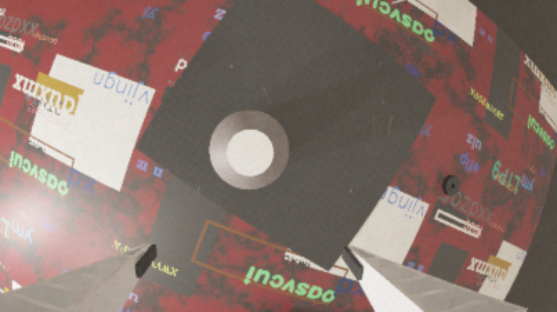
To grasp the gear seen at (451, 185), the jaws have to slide right.
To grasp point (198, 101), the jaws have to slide left.
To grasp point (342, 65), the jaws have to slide right.
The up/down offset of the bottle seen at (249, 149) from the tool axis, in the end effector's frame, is 5 cm up.
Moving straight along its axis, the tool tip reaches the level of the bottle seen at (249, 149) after 5 cm.
